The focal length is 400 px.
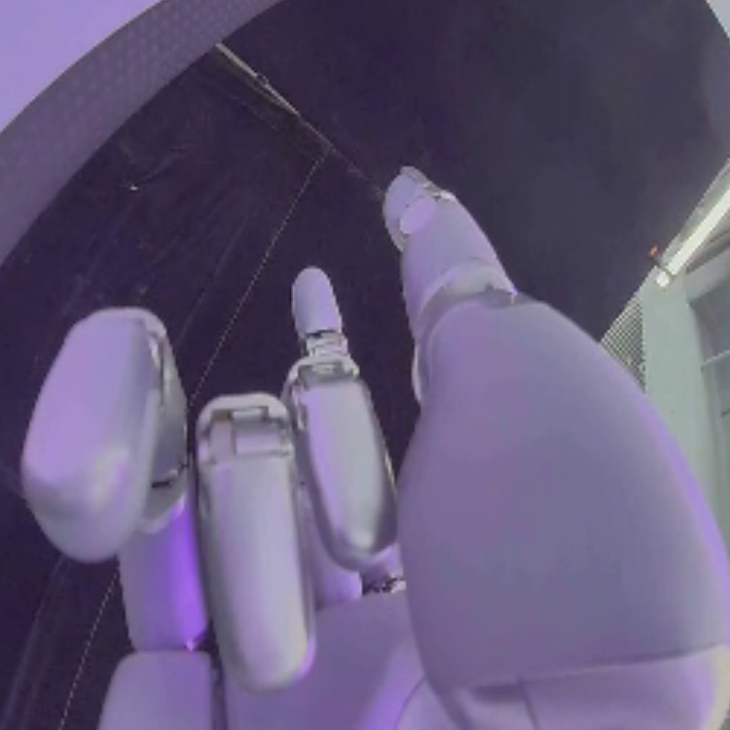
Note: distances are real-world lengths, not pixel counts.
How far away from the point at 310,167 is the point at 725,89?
1.154m

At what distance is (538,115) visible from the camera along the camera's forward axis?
2.743 feet

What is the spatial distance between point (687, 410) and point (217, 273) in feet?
8.277

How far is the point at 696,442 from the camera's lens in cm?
184.0

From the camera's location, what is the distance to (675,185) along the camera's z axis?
85.3 centimetres

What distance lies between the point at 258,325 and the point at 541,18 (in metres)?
0.851

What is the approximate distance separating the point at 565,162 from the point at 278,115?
72.2cm

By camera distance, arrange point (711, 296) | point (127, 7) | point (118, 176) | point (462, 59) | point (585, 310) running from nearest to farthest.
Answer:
point (127, 7), point (118, 176), point (462, 59), point (585, 310), point (711, 296)

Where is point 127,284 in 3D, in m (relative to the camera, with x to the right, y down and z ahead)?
(-0.447, -0.115, 0.668)

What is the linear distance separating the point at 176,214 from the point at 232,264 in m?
0.138

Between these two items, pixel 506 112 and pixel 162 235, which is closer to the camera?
pixel 162 235

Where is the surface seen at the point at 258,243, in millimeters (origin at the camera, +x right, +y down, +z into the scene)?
(-224, -199, 795)

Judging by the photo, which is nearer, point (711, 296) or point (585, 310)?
point (585, 310)

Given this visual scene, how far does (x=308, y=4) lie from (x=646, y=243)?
1.071 m

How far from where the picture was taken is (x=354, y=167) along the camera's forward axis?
91.7 cm

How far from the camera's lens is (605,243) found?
0.977m

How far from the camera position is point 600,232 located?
0.962m

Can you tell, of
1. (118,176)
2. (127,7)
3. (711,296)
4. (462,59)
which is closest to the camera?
(127,7)

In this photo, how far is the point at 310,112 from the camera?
2.916ft

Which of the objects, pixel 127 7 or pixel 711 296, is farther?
pixel 711 296

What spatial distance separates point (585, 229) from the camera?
0.965 m

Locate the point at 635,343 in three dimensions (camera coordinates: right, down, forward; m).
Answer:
(1.415, -0.089, 1.756)

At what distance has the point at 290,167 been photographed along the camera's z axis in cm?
84.1
